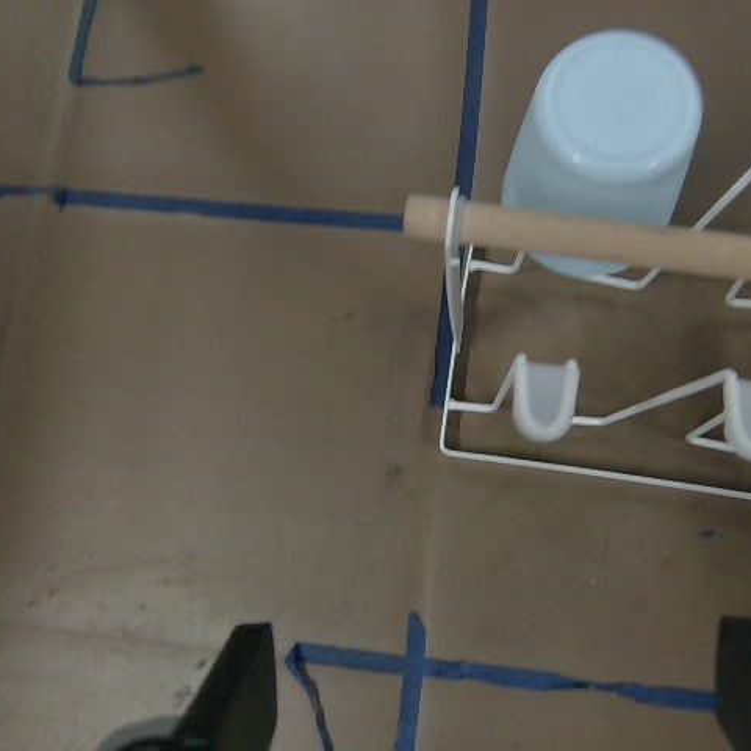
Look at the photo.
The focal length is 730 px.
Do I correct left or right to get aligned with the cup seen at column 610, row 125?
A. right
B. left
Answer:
A
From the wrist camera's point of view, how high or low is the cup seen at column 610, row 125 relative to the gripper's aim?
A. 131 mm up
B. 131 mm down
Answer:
A
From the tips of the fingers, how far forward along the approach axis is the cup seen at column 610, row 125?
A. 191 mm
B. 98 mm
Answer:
B
